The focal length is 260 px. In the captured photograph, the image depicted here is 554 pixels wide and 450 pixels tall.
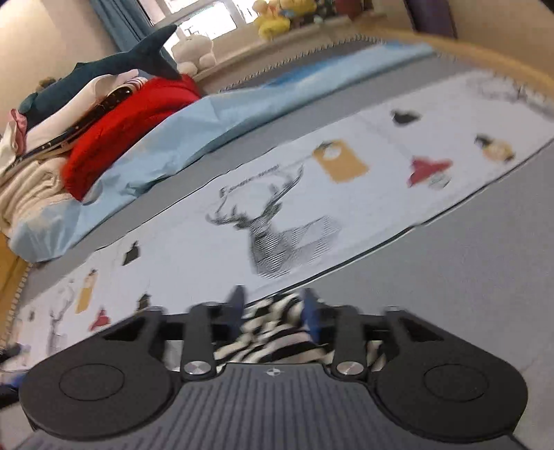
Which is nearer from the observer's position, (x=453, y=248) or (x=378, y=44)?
(x=453, y=248)

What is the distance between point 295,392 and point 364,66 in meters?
0.822

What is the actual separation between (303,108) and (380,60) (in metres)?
0.337

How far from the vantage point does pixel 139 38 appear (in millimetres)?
1204

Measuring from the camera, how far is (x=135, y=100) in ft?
2.211

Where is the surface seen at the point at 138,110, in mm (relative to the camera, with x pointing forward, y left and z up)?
(640, 409, 366)

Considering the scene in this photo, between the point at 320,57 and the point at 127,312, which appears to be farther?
the point at 320,57

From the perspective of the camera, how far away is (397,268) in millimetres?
246

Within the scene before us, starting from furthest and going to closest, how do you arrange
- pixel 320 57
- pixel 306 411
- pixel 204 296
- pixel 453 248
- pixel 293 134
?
pixel 320 57 > pixel 293 134 > pixel 204 296 > pixel 453 248 > pixel 306 411

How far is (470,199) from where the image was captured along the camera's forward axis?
0.251 meters

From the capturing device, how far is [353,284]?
258 mm

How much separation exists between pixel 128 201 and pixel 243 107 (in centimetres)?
43.4

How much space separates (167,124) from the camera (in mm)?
641

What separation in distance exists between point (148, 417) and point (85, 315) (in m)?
0.568

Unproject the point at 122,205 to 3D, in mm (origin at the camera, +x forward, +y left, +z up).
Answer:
(698, 467, 81)

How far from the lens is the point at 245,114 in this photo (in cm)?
61.8

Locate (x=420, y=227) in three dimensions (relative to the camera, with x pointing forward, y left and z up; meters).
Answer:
(0.263, -0.165, 0.005)

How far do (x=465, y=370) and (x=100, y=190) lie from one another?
95.9cm

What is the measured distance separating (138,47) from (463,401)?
104.9 centimetres

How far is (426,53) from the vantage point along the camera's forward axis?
1.857ft

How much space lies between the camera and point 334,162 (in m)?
0.403

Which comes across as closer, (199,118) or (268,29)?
(199,118)

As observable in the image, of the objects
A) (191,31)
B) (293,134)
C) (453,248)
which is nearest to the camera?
(453,248)
